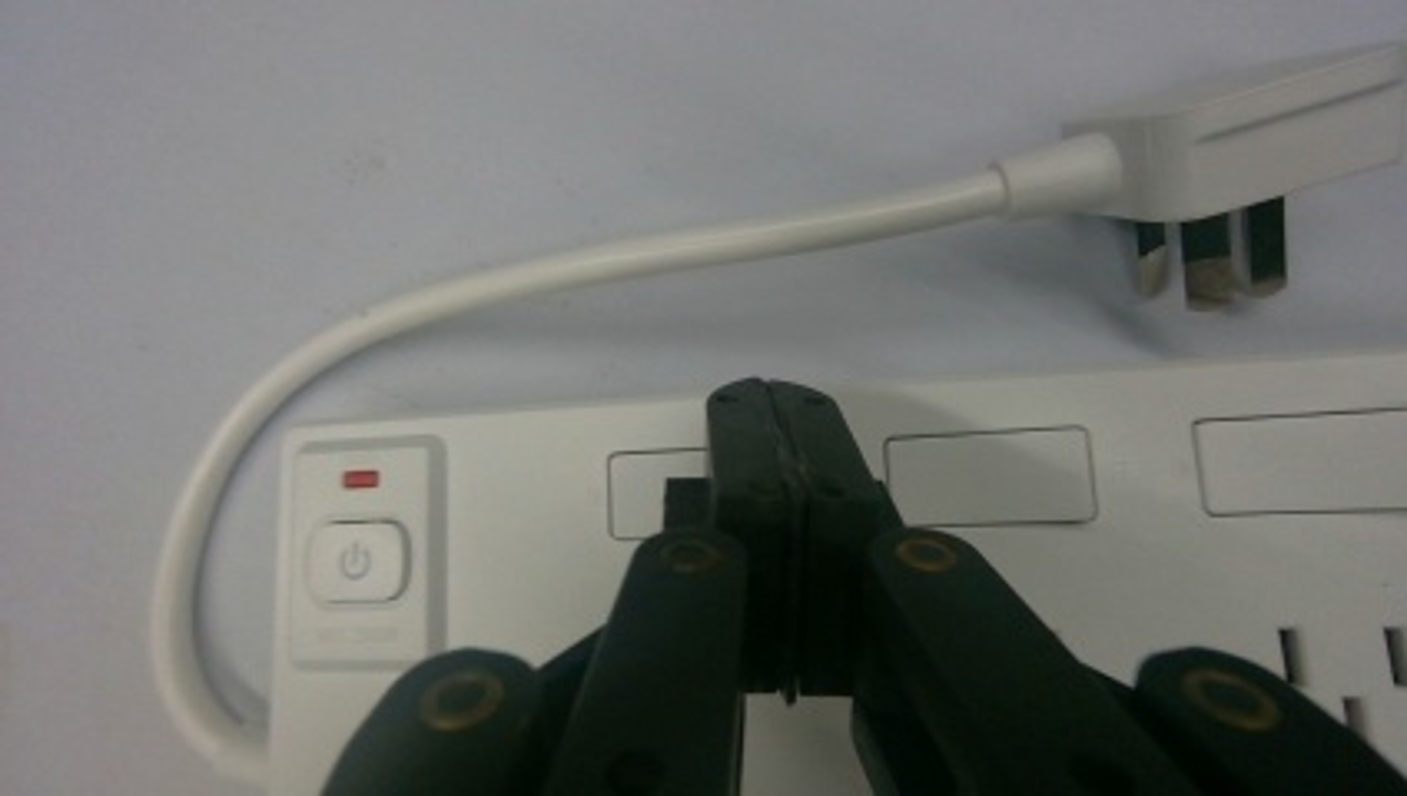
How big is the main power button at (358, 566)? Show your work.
True size ≈ 1.3 cm
Endpoints: (358, 522), (358, 601)
Size in pixels = 601 - 522 = 79 px
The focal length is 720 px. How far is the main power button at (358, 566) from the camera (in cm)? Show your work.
Distance = focal length · true size / size in pixels = 720 · 1.3 / 79 = 11.8 cm
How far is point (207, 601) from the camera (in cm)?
15.7
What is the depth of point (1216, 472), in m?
0.10
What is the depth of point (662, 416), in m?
0.12
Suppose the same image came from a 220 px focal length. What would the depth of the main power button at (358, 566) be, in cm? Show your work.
Distance = focal length · true size / size in pixels = 220 · 1.3 / 79 = 3.6 cm
